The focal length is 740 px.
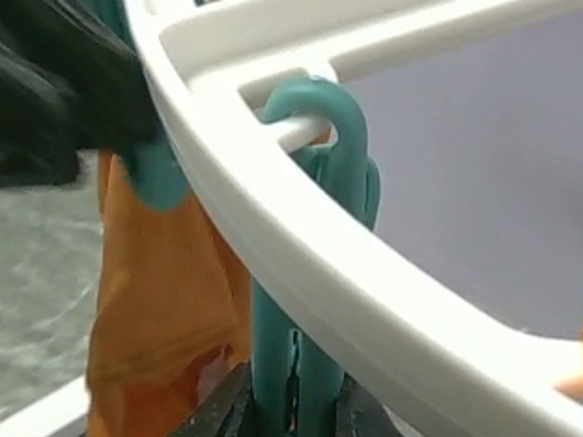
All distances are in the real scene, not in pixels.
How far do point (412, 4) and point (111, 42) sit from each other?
0.162ft

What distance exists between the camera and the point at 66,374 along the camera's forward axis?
52.9cm

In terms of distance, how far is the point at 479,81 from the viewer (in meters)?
0.53

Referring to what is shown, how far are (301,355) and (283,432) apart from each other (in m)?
0.01

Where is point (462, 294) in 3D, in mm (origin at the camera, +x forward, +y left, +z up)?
(616, -145, -65)

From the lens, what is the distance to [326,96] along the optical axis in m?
0.09

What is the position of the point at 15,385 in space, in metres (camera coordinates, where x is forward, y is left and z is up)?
(0.520, 0.196, -0.119)

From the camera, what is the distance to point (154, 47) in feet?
0.33

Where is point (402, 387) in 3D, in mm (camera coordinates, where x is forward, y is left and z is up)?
(76, -12, -18)

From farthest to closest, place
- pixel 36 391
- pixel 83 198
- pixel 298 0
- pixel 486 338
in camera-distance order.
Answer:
pixel 83 198 → pixel 36 391 → pixel 298 0 → pixel 486 338

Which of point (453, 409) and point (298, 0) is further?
point (298, 0)

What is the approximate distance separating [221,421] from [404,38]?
62 mm

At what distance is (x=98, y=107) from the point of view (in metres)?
0.12

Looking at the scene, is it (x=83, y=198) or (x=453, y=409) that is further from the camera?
(x=83, y=198)

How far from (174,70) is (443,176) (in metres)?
0.51

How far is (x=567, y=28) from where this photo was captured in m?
0.47

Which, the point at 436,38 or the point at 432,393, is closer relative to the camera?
the point at 432,393

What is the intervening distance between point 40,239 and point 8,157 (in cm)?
56.7

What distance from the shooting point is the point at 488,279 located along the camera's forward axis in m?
0.59

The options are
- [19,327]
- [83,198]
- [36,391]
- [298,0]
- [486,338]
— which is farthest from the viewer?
[83,198]

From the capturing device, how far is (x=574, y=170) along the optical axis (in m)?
0.50

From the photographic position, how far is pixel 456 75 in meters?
0.54
